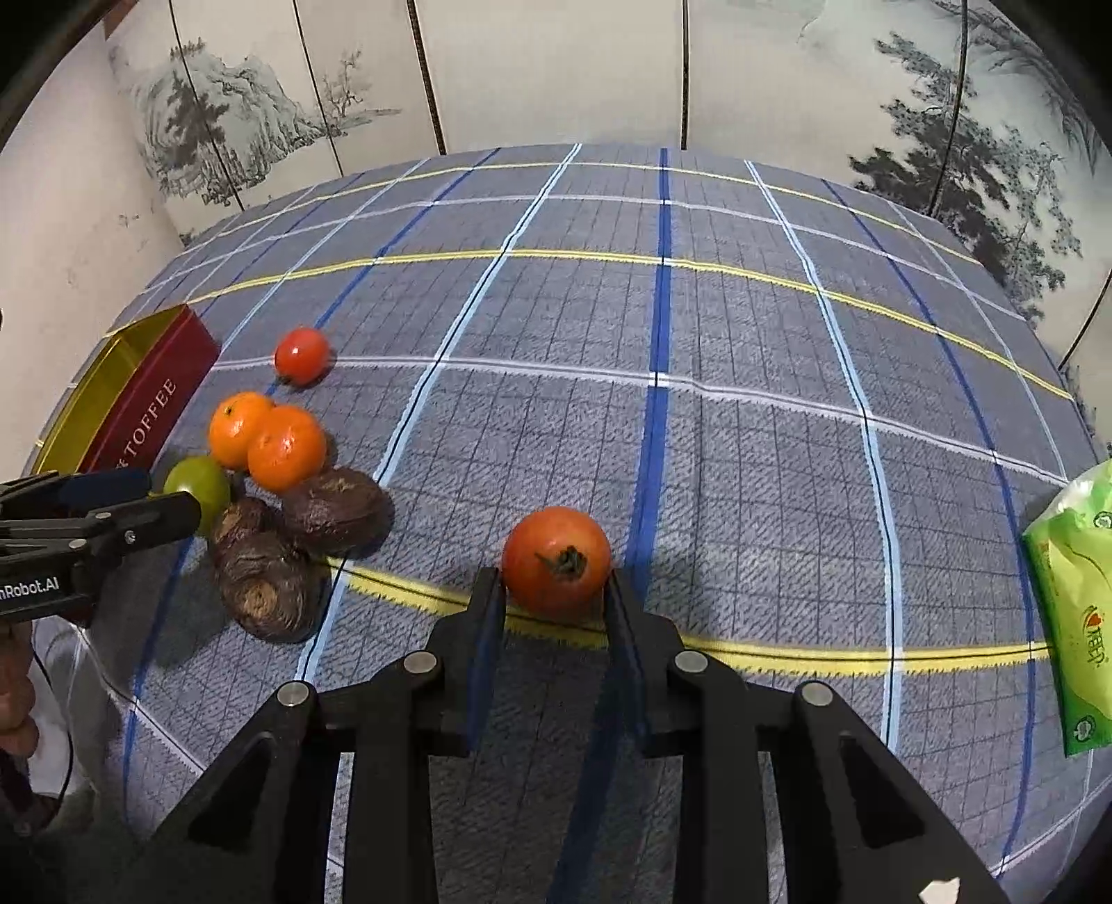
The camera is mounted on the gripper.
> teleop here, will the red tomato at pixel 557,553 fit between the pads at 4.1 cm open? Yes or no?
yes
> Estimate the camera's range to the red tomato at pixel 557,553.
~10.7 cm
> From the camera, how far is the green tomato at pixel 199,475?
~13.9 cm
